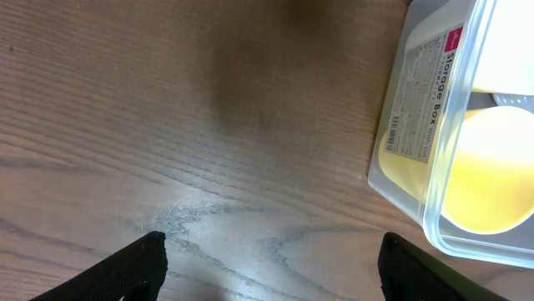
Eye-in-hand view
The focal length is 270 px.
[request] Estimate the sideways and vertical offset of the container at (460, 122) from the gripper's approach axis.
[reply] Right 9.7 centimeters, up 2.5 centimeters
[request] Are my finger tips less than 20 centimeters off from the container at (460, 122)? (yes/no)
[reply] Yes
